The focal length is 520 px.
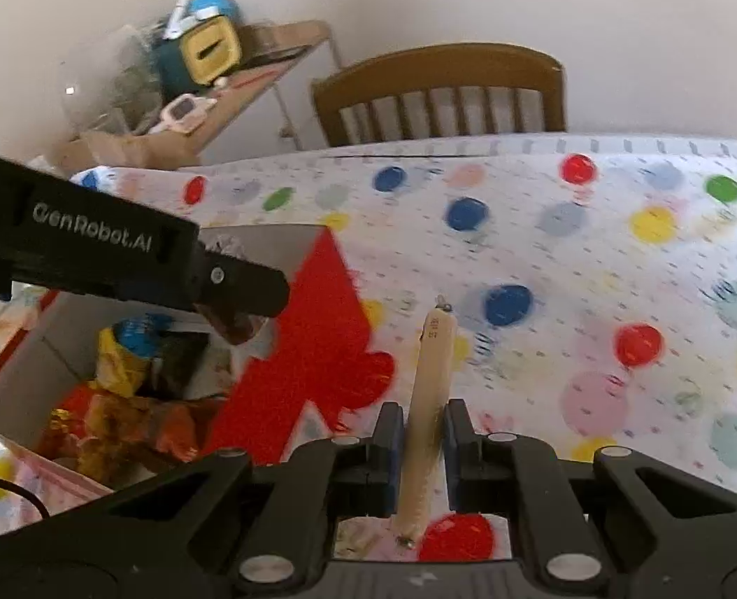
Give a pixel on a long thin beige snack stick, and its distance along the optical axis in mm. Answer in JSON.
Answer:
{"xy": [426, 416], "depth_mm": 136}

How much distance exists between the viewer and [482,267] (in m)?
0.428

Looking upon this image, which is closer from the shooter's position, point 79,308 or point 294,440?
point 294,440

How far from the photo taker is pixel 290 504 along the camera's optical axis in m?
0.073

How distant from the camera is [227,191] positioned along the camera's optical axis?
0.669 metres

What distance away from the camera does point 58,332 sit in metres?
0.421

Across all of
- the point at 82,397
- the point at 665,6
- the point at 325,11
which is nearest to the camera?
the point at 82,397

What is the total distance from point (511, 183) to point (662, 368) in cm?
26.0

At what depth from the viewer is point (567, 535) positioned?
2.40 inches

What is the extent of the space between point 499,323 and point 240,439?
0.687 ft

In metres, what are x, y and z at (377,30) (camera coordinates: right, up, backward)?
(0.011, 0.629, -1.121)

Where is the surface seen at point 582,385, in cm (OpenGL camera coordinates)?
(13.7, -5.7, -31.7)

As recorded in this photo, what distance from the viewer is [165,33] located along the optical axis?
100.7cm

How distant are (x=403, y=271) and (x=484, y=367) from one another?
0.131m

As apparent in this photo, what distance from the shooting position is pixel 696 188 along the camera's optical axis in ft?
1.376

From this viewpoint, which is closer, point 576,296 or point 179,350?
point 576,296

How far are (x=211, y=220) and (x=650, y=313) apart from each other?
0.506m

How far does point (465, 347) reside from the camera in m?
0.372
